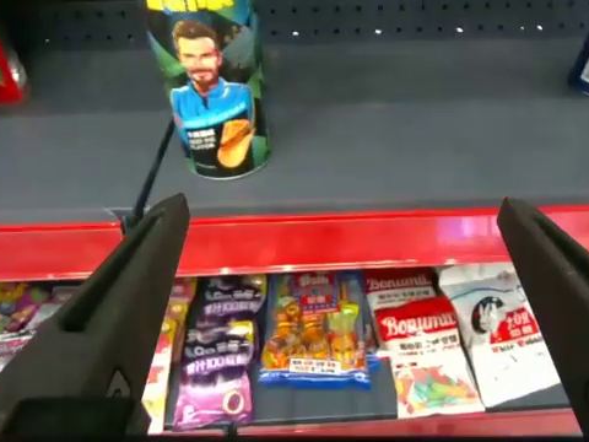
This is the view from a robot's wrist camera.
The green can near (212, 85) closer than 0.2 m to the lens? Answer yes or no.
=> No.
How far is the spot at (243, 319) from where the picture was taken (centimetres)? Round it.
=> 66
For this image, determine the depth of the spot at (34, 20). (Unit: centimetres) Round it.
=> 48
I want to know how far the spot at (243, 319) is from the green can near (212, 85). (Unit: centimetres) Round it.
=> 48
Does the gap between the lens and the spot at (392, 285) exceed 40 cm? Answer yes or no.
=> Yes.
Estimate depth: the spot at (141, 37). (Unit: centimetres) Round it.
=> 49
